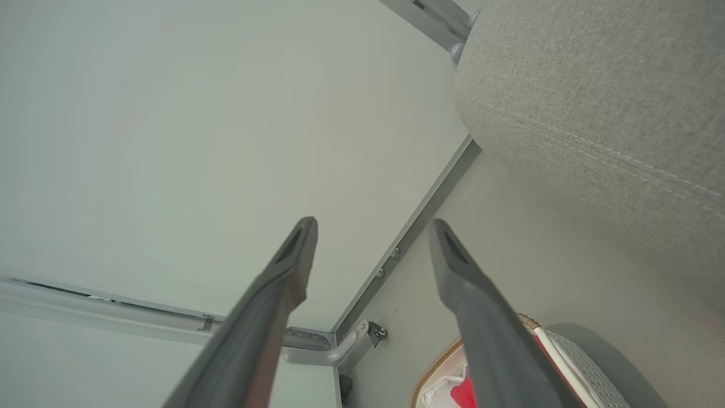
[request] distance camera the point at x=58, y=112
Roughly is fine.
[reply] 20in
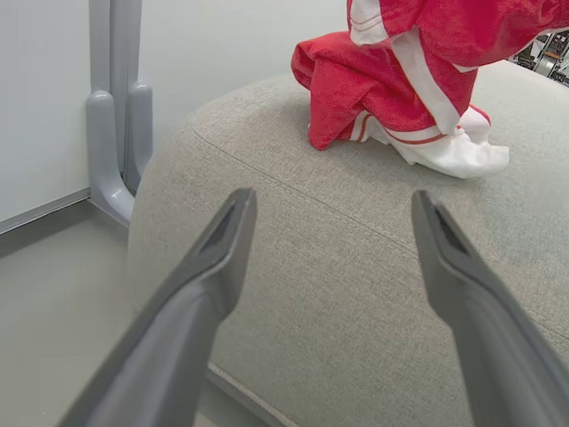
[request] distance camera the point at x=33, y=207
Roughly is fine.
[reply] 23in
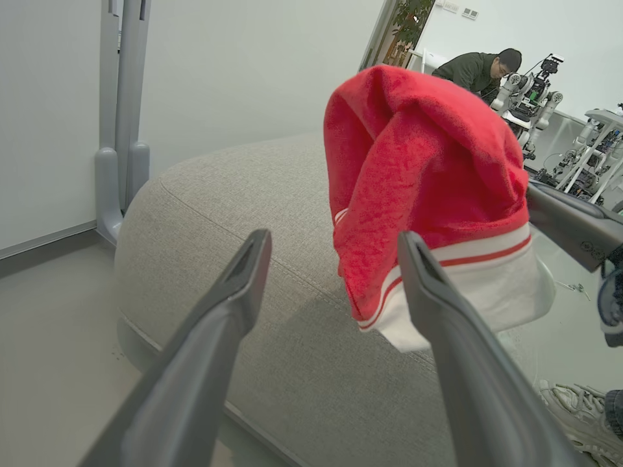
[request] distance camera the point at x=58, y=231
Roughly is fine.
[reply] 23in
